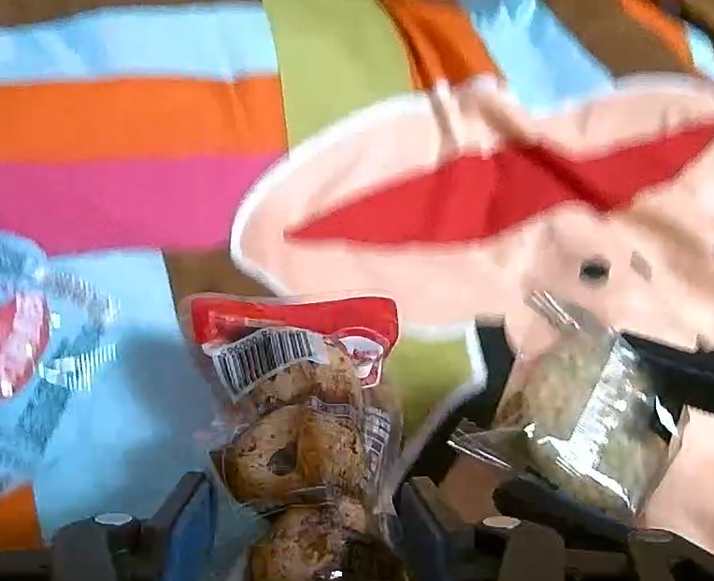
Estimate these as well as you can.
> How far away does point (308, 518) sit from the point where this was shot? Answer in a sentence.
It's roughly 12.9 cm from the lens.
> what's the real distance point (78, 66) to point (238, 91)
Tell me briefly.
About 7.1 cm apart.
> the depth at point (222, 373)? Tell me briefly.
16.4 cm or so.
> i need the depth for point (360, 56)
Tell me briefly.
Somewhere near 33.4 cm.
